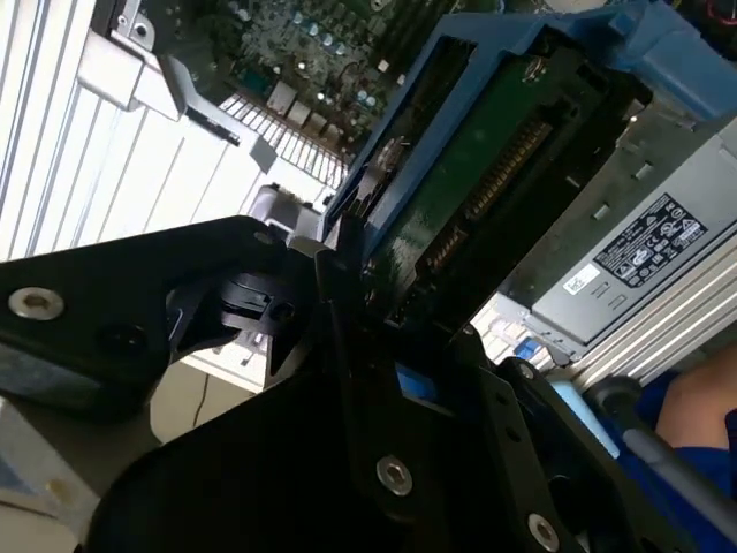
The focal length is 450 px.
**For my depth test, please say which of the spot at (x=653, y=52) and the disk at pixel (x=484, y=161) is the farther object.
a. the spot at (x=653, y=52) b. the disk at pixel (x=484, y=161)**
b

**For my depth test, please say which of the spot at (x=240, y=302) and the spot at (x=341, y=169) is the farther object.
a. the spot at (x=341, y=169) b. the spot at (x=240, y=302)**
a

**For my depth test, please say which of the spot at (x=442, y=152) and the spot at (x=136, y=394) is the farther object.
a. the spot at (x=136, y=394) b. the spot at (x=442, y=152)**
b

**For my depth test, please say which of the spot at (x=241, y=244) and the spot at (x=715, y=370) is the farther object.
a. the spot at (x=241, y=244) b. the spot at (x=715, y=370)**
b

